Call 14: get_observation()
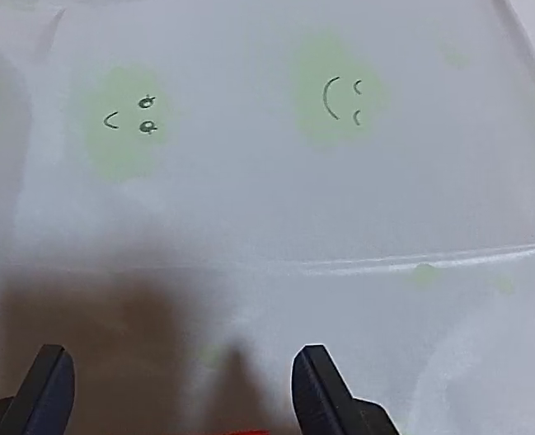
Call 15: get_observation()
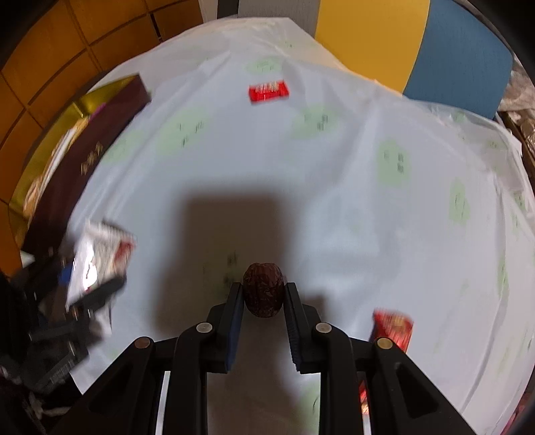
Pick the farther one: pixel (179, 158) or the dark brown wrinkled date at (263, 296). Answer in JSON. {"result": "pixel (179, 158)"}
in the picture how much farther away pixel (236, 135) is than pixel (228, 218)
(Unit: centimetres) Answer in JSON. {"result_cm": 2.7}
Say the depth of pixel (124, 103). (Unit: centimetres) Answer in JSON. {"result_cm": 18.8}
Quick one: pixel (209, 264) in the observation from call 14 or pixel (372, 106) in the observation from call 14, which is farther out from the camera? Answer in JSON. {"result": "pixel (372, 106) in the observation from call 14"}
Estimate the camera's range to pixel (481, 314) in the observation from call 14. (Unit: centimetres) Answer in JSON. {"result_cm": 18.1}
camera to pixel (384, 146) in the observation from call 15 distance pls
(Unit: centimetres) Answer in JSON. {"result_cm": 16.6}
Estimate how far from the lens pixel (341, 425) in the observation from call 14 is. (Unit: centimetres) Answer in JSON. {"result_cm": 9.1}
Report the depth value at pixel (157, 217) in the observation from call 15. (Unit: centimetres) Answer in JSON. {"result_cm": 15.2}
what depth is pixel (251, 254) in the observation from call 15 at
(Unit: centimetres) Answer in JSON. {"result_cm": 13.8}
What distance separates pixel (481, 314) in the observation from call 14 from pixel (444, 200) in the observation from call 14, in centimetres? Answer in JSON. {"result_cm": 4.9}
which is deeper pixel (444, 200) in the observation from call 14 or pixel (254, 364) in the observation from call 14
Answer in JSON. {"result": "pixel (444, 200) in the observation from call 14"}
